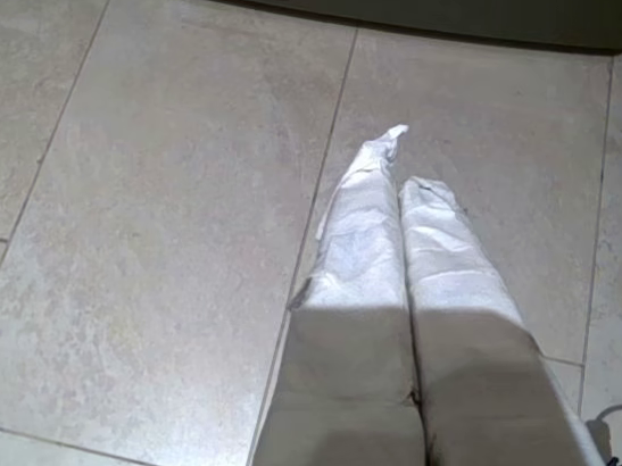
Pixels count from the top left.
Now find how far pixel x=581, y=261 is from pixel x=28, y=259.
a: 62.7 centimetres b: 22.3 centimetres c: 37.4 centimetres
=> a
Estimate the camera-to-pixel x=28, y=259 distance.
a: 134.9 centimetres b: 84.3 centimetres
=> b
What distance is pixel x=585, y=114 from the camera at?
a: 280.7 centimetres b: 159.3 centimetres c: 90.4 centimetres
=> c
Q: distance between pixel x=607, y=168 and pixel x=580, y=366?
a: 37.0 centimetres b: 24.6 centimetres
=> b
